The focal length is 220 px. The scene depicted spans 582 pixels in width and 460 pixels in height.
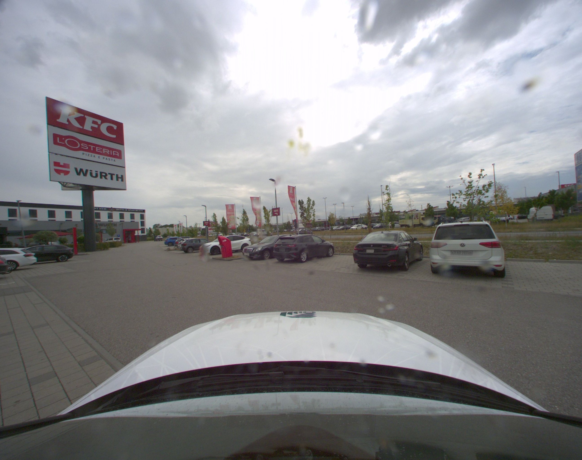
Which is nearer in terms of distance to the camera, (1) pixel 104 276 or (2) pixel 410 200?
(1) pixel 104 276

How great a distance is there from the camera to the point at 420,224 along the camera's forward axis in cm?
4845

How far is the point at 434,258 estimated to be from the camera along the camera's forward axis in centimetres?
670

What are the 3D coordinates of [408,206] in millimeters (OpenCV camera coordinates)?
(22117, -4277, 42450)

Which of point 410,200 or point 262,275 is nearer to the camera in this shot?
point 262,275

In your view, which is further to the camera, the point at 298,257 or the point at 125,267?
the point at 125,267

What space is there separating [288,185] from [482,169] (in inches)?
612

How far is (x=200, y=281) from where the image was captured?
24.7 ft

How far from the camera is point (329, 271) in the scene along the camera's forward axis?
8.54 metres

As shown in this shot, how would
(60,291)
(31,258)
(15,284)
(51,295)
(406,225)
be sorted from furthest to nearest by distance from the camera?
(406,225) → (31,258) → (15,284) → (60,291) → (51,295)

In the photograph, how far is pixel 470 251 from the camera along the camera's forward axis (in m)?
6.11

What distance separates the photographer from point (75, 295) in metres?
6.49

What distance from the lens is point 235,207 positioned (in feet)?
116

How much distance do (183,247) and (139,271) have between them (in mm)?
11500

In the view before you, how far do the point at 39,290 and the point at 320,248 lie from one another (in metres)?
11.3

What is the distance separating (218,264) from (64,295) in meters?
6.38

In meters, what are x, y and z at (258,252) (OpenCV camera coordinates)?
(-2.17, 1.40, 12.91)

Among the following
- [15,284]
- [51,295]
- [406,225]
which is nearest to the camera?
[51,295]

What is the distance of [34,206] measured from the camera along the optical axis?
234 feet

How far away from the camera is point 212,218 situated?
4195 centimetres

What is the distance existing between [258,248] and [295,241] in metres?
2.99

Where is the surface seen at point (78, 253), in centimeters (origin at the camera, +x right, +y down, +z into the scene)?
(-2889, 331, 2912)

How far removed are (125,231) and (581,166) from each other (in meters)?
93.0
